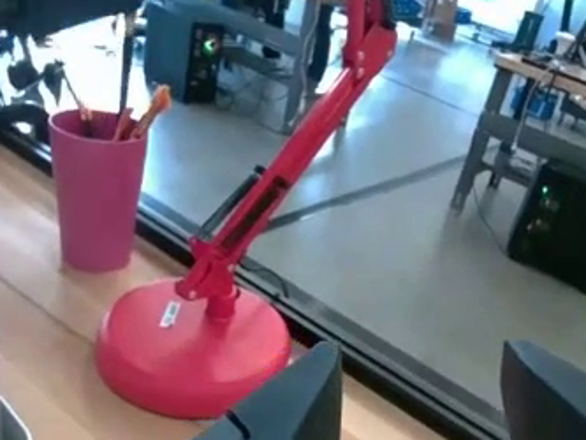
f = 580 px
If the gripper needs to retreat from the red cup, does it go left or right from the camera's viewpoint? right
To move the red cup off the picture by the shortest route, should it be slid left or right? left
